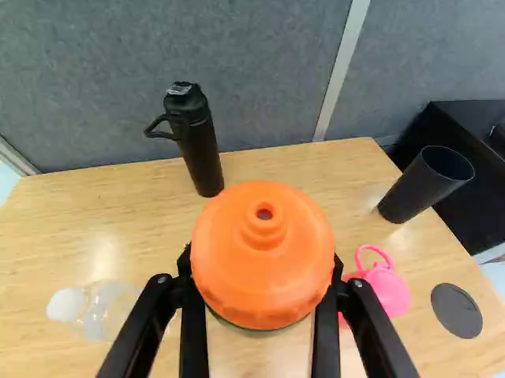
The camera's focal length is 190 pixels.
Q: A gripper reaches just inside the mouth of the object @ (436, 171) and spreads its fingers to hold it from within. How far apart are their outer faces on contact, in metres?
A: 0.08 metres
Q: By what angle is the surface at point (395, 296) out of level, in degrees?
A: 3°
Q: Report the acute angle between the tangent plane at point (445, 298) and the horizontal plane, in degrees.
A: 1°
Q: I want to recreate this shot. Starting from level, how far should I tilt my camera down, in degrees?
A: 51°
